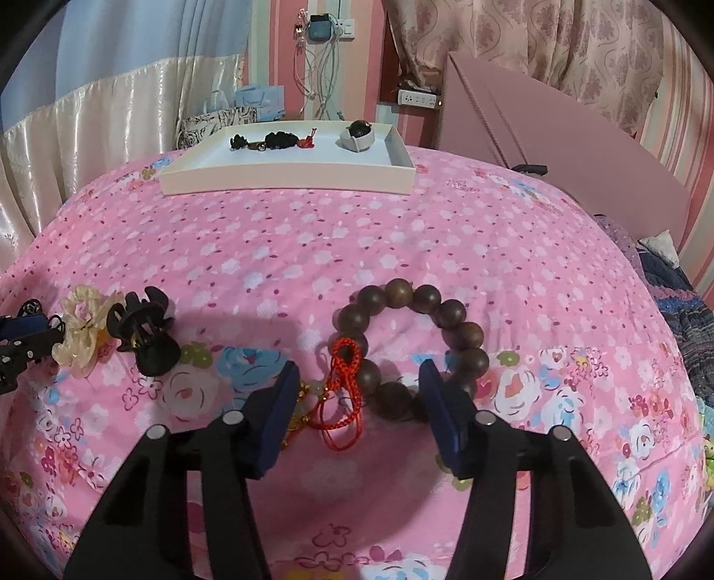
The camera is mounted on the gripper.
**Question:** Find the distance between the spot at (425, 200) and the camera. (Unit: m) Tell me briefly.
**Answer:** The distance between the lens and the spot at (425, 200) is 0.292 metres.

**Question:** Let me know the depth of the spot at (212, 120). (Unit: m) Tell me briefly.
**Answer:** In camera coordinates, the spot at (212, 120) has a depth of 0.586 metres.

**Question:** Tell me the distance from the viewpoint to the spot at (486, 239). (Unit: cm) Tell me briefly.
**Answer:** In camera coordinates, the spot at (486, 239) has a depth of 24.5 centimetres.

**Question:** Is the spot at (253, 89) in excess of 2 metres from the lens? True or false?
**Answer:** False.

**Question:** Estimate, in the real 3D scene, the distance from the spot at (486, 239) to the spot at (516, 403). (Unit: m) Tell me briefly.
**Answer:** The 3D distance between the spot at (486, 239) and the spot at (516, 403) comes to 0.165 metres.

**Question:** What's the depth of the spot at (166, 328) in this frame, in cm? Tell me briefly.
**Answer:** The distance between the lens and the spot at (166, 328) is 14.9 centimetres.

